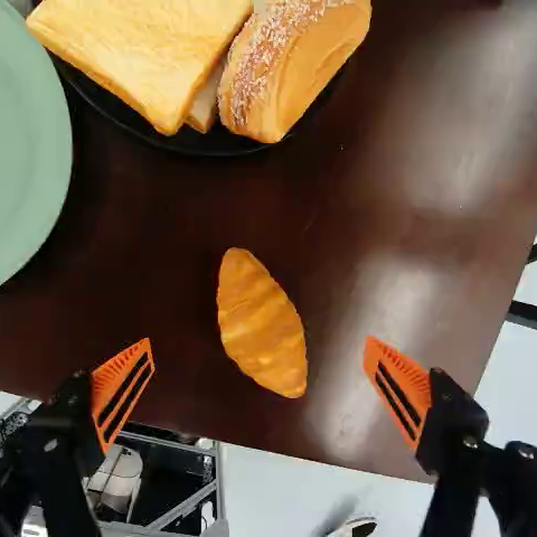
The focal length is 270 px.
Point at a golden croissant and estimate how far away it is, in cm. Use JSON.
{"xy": [258, 319], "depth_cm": 20.6}
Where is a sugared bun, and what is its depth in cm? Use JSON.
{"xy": [293, 45], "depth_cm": 16.7}
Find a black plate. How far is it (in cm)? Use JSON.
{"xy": [218, 142], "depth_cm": 21.8}
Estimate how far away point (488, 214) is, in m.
0.279
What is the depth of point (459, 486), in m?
0.088
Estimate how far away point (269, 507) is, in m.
1.104
